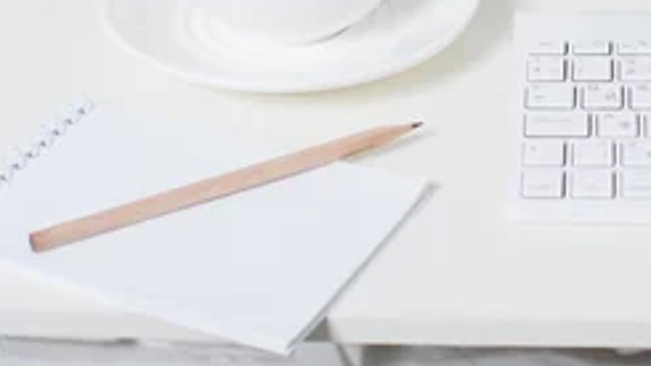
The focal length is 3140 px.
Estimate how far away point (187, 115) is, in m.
1.240
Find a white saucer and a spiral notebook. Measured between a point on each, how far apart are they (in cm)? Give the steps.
White saucer: pixel (282, 64), depth: about 125.2 cm
Spiral notebook: pixel (187, 247), depth: about 114.7 cm
Offset in the image plane: about 6.6 cm
Depth offset = 125.2 - 114.7 = 10.5 cm
Distance = sqrt(offset in the image plane^2 + depth offset^2) = sqrt(6.6^2 + 10.5^2) = 12.4 cm
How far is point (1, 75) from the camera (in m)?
1.269
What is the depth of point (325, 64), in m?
1.251
